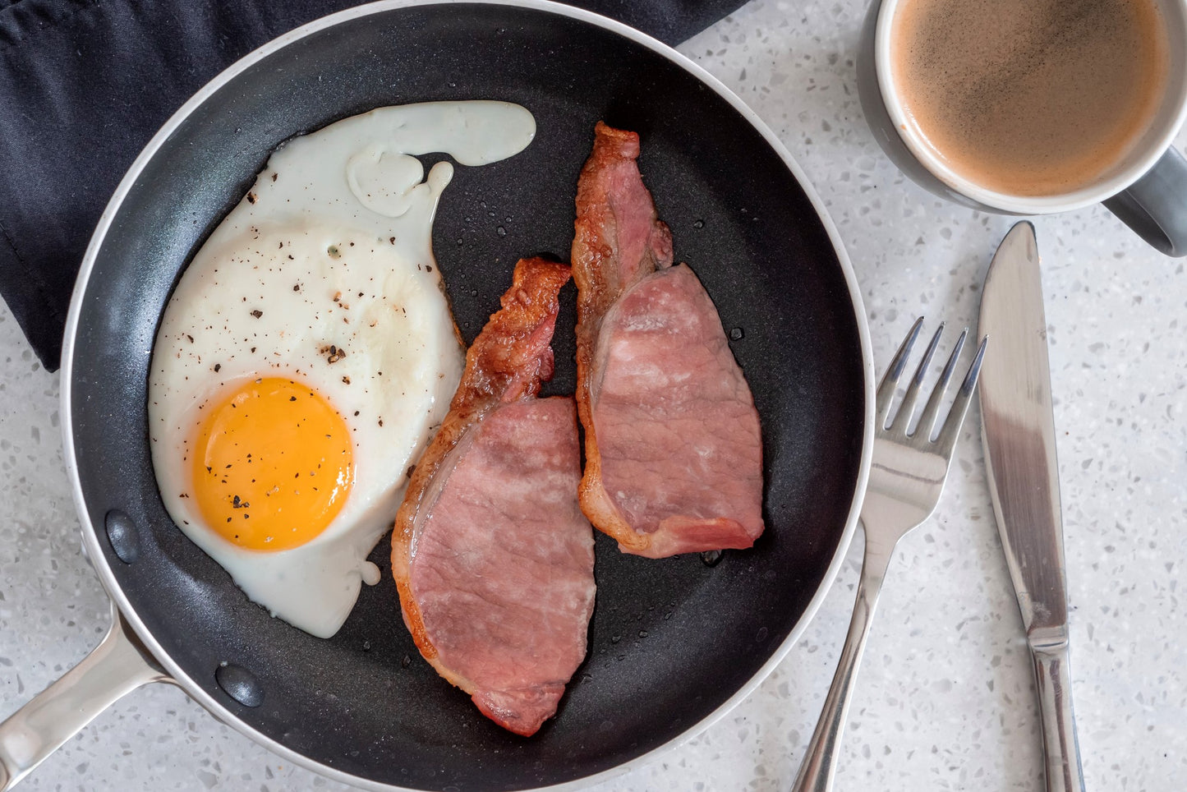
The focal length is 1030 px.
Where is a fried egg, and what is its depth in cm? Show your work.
Position in the image: (315, 352)
Edge pixels: (239, 586), (405, 106)
Span in the image = sqrt((405 - 239)**2 + (586 - 106)**2) = 508 px
Physical span ~ 14.5 cm
Depth = focal length * physical span / span in the image = 1030 * 14.5 / 508 = 29.4 cm
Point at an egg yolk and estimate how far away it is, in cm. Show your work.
Position in the image: (271, 464)
Edge pixels: (252, 549), (291, 380)
Span in the image = sqrt((291 - 252)**2 + (549 - 380)**2) = 173 px
Physical span ~ 4.8 cm
Depth = focal length * physical span / span in the image = 1030 * 4.8 / 173 = 28.6 cm
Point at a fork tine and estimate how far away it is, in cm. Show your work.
Position in the image: (960, 404)
Edge pixels: (943, 453), (986, 336)
Span in the image = sqrt((986 - 943)**2 + (453 - 336)**2) = 125 px
Physical span ~ 3.6 cm
Depth = focal length * physical span / span in the image = 1030 * 3.6 / 125 = 29.7 cm
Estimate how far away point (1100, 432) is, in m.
0.320
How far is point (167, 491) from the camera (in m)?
0.296
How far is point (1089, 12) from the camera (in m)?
0.274
